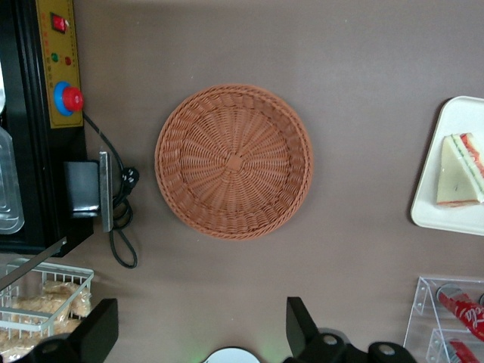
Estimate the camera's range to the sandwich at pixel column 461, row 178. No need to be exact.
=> about 55 centimetres
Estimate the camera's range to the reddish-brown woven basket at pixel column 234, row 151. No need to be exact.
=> about 57 centimetres
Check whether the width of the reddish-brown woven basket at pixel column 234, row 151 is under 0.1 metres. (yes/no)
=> no
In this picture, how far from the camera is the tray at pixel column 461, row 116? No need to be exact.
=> about 56 centimetres
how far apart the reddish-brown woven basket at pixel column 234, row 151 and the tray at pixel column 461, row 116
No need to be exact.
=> about 44 centimetres
